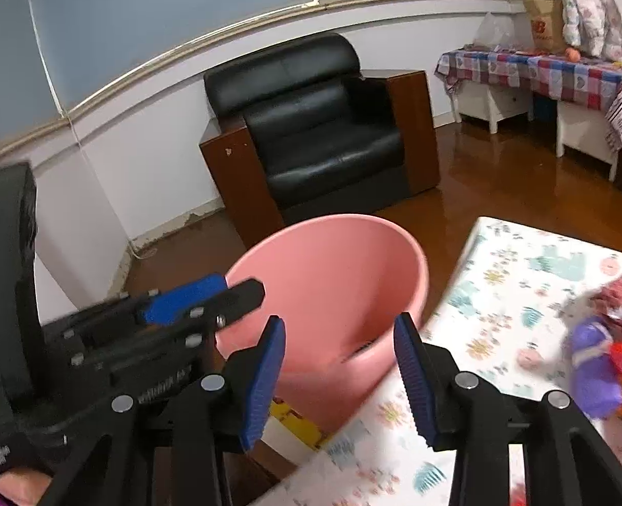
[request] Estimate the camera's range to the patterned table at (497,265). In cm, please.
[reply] From the lens, the patterned table at (497,265) is about 27.8 cm away.
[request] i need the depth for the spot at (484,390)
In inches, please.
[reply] The spot at (484,390) has a depth from the camera of 2.7 in.
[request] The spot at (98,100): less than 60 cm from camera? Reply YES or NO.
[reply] NO
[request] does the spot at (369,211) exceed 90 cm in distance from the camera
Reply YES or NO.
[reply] YES
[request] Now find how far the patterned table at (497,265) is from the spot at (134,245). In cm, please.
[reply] The actual distance between the spot at (134,245) and the patterned table at (497,265) is close to 203.2 cm.
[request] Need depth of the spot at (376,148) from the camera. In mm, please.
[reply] The range from the camera to the spot at (376,148) is 1121 mm.
